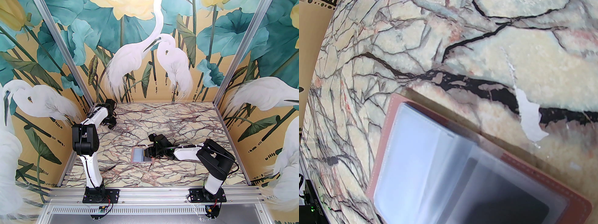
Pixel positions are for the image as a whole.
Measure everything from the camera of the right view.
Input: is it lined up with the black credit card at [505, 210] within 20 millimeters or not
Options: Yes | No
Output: No
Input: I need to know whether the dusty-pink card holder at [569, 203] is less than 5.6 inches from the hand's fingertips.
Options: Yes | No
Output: Yes
